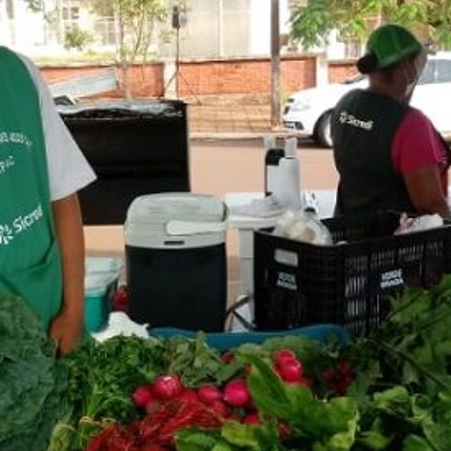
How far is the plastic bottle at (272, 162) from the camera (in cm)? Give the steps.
Endpoints: (271, 133), (269, 195)
Actual span ~ 35.0 cm
Apparent span = sqrt((271 - 269)**2 + (195 - 133)**2) = 62 px
Focal length ~ 940 px
Depth = focal length * actual span / apparent span = 940 * 35.0 / 62 = 530.6 cm
